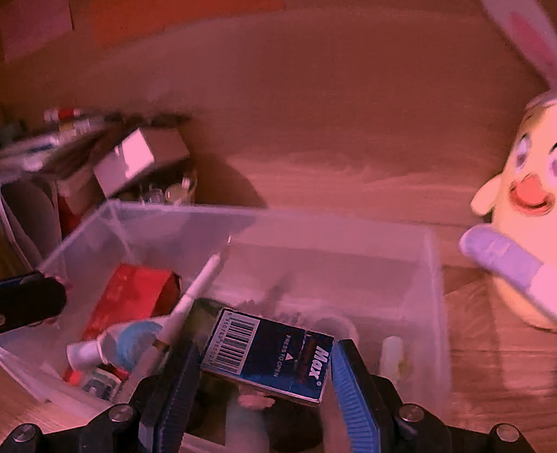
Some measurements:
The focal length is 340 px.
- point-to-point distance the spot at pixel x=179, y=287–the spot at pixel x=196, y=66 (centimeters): 21.1
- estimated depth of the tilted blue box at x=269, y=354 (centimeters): 11.6
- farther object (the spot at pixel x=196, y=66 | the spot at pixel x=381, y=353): spot at pixel x=196, y=66
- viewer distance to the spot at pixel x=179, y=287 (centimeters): 26.1
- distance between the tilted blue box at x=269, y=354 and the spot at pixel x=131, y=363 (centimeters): 12.6
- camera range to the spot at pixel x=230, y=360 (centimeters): 11.4
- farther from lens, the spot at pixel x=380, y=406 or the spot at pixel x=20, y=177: spot at pixel x=20, y=177
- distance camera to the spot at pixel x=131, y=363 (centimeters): 19.1
